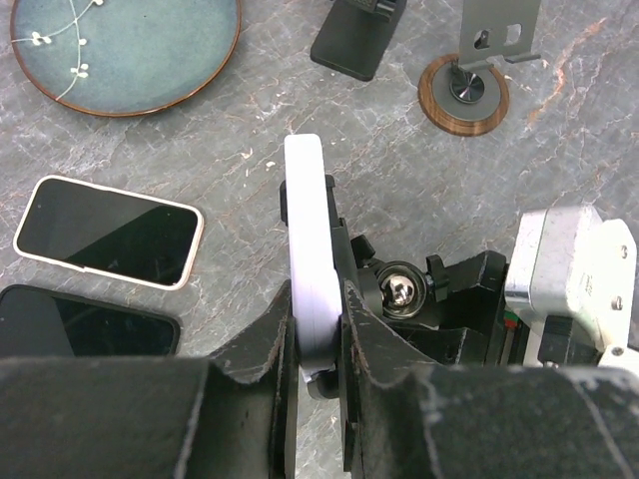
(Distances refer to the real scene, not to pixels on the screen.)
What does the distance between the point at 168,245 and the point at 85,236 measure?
0.071 meters

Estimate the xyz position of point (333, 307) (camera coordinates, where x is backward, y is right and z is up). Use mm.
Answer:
(-111, 3, -19)

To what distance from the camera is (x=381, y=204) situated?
0.367 metres

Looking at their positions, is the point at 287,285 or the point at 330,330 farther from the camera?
the point at 287,285

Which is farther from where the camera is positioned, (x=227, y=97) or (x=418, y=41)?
(x=418, y=41)

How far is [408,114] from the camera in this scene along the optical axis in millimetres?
391

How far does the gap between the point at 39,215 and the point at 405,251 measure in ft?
1.060

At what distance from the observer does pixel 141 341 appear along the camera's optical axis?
31.7cm

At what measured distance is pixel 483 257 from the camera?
0.191m

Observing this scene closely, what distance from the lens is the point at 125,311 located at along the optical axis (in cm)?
32.0

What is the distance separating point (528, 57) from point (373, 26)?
158mm

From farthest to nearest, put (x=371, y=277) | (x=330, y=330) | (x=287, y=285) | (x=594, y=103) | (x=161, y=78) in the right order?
1. (x=594, y=103)
2. (x=161, y=78)
3. (x=371, y=277)
4. (x=287, y=285)
5. (x=330, y=330)

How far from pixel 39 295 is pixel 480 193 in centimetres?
40.1

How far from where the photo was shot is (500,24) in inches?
12.50

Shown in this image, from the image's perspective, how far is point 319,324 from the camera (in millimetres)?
112

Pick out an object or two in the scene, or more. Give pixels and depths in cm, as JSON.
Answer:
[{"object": "pale lavender phone", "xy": [308, 240], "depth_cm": 11.3}, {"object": "wooden-based stand", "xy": [464, 92], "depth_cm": 38.6}, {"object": "black phone stand", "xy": [357, 40], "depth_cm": 39.9}, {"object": "teal plate", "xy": [125, 45], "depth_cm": 38.1}]

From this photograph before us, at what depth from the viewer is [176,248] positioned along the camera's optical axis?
336 millimetres

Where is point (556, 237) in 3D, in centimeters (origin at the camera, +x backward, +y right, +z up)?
(-13.3, 8.0, 0.1)
